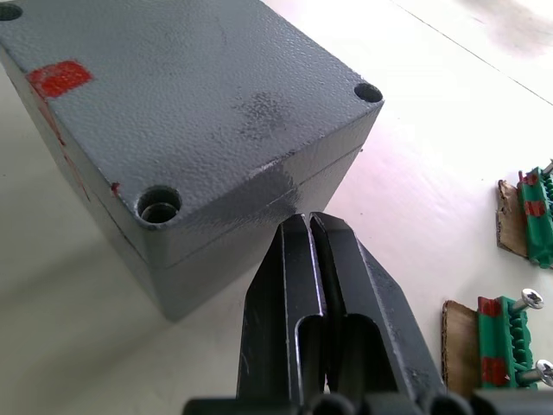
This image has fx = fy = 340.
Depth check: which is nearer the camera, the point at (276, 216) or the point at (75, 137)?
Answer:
The point at (75, 137) is closest.
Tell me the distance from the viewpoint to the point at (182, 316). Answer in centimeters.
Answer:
That's 10.0 centimetres.
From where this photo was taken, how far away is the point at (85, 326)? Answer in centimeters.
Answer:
Somewhere near 9.5 centimetres.
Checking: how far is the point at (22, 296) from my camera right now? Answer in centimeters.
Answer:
That's 9.5 centimetres.
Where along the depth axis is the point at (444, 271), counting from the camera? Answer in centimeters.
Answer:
Around 13.1 centimetres.
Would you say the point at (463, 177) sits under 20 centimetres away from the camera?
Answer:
yes
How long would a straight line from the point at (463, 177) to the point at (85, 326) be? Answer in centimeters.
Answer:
About 16.7 centimetres.
